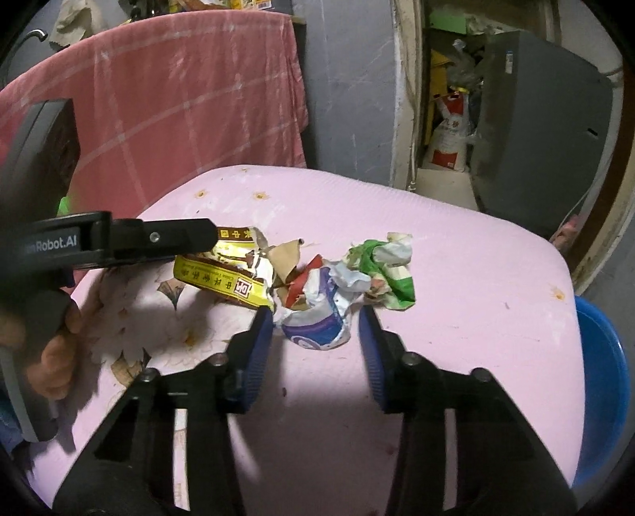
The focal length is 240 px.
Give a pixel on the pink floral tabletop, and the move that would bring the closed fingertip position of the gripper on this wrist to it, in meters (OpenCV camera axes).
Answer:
[476, 298], offset (0.102, -0.007, -0.002)

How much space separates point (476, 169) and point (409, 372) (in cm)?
135.6

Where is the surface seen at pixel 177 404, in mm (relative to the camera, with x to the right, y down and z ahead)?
(-46, 52, 61)

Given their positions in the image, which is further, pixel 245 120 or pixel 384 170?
pixel 384 170

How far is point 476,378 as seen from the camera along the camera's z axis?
0.207 feet

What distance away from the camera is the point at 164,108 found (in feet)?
0.746

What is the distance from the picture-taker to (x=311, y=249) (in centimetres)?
17.8

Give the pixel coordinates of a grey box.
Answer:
(535, 139)

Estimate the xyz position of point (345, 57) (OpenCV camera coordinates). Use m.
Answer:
(0.074, -0.438, 0.416)

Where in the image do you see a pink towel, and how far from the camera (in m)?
(178,99), 0.239 m

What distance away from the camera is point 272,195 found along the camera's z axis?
0.226 meters

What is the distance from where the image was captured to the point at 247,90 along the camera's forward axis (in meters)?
0.332

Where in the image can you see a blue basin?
(603, 357)

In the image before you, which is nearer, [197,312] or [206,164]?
[197,312]

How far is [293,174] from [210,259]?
0.151 meters

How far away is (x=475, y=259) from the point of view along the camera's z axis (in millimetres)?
150

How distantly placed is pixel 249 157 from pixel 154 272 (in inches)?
11.88

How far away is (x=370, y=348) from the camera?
0.096 m

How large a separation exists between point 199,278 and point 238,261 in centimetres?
2.7

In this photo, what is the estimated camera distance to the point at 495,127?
709 mm

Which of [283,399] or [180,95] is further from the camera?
[180,95]
